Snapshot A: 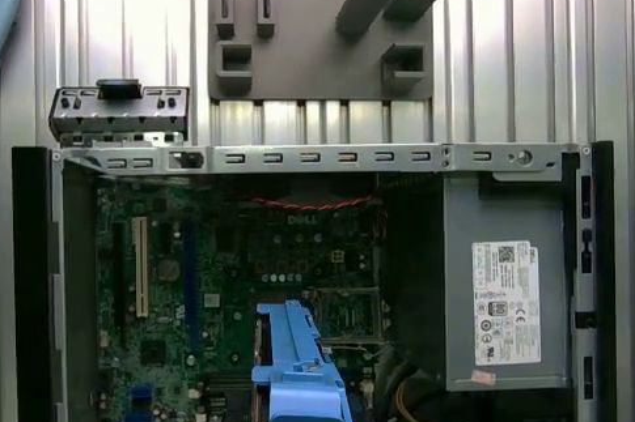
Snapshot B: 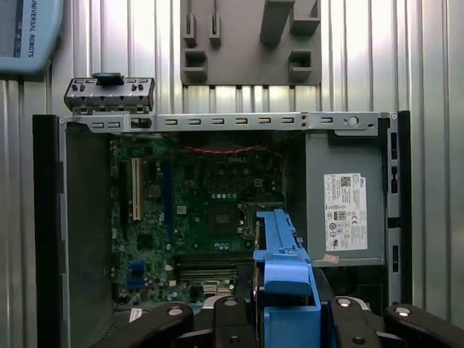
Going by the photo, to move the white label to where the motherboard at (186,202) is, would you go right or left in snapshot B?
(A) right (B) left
(B)
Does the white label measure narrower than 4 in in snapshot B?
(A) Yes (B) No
(A)
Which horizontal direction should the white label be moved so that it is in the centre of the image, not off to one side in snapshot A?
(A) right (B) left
(B)
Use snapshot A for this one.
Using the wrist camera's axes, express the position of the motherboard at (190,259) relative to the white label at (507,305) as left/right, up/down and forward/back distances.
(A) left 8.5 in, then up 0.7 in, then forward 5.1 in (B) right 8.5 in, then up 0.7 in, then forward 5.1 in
(A)
